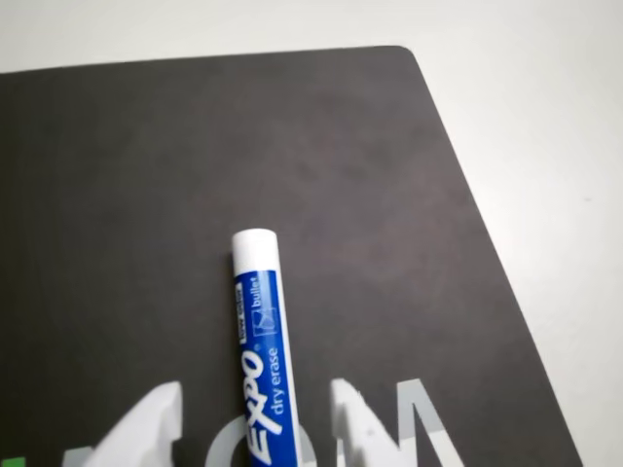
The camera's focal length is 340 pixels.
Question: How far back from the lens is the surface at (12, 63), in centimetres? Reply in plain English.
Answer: The estimated depth of the surface at (12, 63) from the camera is 15.7 cm.

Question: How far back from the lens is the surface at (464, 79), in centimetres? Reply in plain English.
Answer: The estimated depth of the surface at (464, 79) from the camera is 17.3 cm.

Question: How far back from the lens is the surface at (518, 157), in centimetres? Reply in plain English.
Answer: The estimated depth of the surface at (518, 157) from the camera is 16.1 cm.

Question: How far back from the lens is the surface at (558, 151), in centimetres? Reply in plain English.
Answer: The estimated depth of the surface at (558, 151) from the camera is 16.4 cm.

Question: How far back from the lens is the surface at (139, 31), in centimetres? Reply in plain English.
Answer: The estimated depth of the surface at (139, 31) from the camera is 16.8 cm.

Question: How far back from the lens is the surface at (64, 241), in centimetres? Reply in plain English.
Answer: The estimated depth of the surface at (64, 241) from the camera is 13.2 cm.

